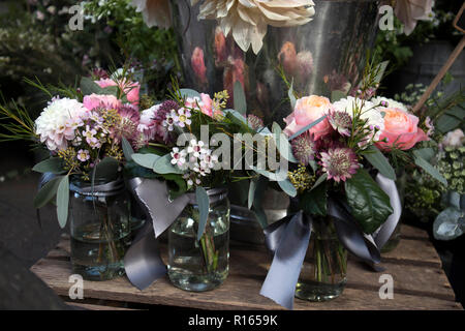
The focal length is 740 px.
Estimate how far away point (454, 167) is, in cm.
106.5
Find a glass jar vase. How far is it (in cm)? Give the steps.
Pixel: (203, 251)
Edges: (189, 290), (215, 188)
Size in the image = sqrt((215 - 189)**2 + (290 - 188)**2) = 105 px
Real size ~ 12.7 cm
Depth = focal length * real size / size in the image = 740 * 12.7 / 105 = 89.5 cm
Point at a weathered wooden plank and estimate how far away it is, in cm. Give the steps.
Pixel: (223, 294)
Edges: (31, 269), (459, 306)
Size in the image = sqrt((459 - 31)**2 + (306 - 269)**2) = 430 px
Real size ~ 52.7 cm
Depth = focal length * real size / size in the image = 740 * 52.7 / 430 = 90.7 cm
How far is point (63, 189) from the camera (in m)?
0.860
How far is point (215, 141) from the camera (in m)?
0.848
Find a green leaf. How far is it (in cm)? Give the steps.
Pixel: (367, 201)
Edges: (357, 172), (377, 228)
Size in the image = sqrt((377 - 357)**2 + (228 - 172)**2) = 59 px
Real size ~ 6.7 cm
Depth = focal length * real size / size in the image = 740 * 6.7 / 59 = 84.0 cm
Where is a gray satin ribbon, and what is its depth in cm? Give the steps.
Pixel: (299, 240)
Edges: (261, 286), (400, 204)
Size in the image = sqrt((400 - 261)**2 + (286 - 204)**2) = 161 px
Real size ~ 19.0 cm
Depth = focal length * real size / size in the image = 740 * 19.0 / 161 = 87.3 cm
